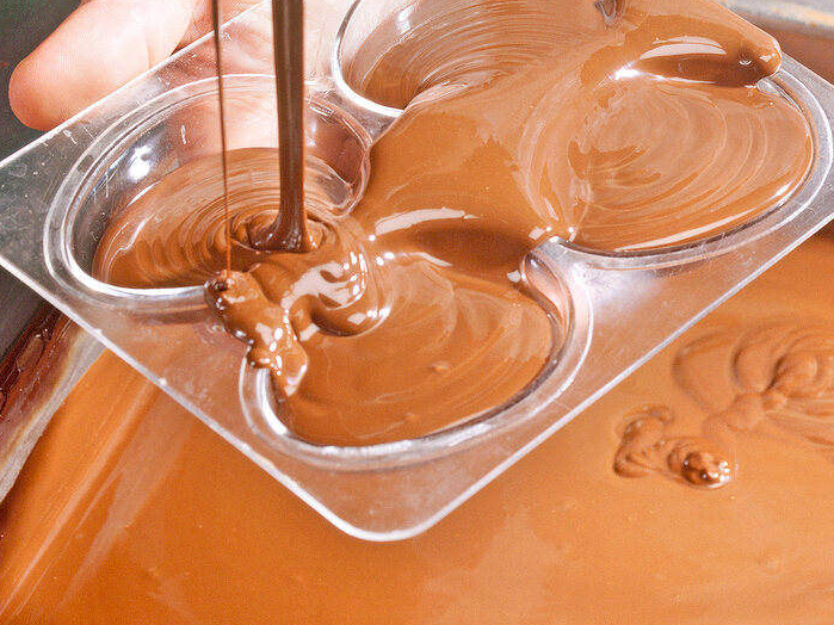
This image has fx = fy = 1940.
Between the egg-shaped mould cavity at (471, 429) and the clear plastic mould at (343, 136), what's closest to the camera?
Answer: The egg-shaped mould cavity
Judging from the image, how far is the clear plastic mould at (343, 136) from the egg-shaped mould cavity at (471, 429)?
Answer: 11.2 cm
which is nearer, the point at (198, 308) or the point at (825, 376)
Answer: The point at (198, 308)
